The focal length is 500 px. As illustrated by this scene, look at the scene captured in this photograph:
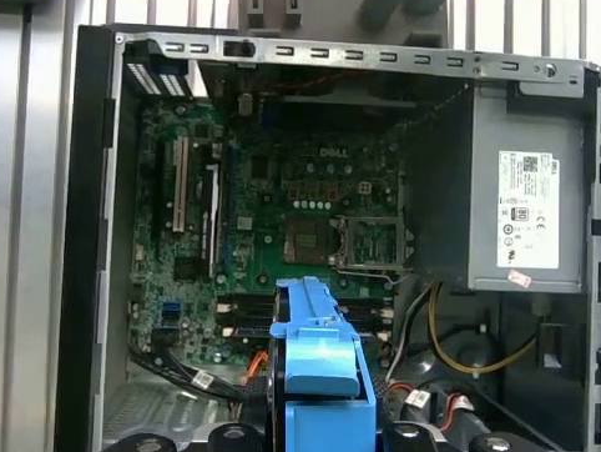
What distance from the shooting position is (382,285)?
46.9 centimetres

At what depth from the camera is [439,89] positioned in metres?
0.35

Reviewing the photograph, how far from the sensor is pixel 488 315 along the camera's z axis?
0.49 meters

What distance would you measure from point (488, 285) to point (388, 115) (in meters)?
0.14

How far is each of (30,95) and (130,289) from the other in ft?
0.70

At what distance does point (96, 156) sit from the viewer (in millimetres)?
295

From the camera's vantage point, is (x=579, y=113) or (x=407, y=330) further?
(x=407, y=330)

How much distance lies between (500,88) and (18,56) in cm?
43.2

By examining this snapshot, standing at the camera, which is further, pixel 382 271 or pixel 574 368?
pixel 382 271

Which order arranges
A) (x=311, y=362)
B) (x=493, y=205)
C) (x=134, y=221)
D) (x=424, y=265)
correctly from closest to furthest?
(x=311, y=362) → (x=493, y=205) → (x=424, y=265) → (x=134, y=221)

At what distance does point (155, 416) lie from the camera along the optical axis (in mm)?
372

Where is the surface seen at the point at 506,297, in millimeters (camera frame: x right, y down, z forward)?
(196, 68, 480)

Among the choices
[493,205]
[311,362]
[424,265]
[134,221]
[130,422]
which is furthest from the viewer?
[134,221]

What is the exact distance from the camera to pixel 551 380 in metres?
0.38

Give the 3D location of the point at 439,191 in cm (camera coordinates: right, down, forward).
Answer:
(10.9, -2.7, 39.3)

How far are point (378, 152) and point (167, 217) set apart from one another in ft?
0.68

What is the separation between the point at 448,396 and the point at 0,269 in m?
0.42

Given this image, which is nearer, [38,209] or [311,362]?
[311,362]

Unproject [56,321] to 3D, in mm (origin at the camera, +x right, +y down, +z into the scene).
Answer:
(-231, 90, 461)

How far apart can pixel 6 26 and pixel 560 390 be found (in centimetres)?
57.4

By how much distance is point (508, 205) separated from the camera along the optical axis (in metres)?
0.34

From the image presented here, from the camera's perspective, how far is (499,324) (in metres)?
0.49

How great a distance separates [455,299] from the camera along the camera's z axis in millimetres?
487
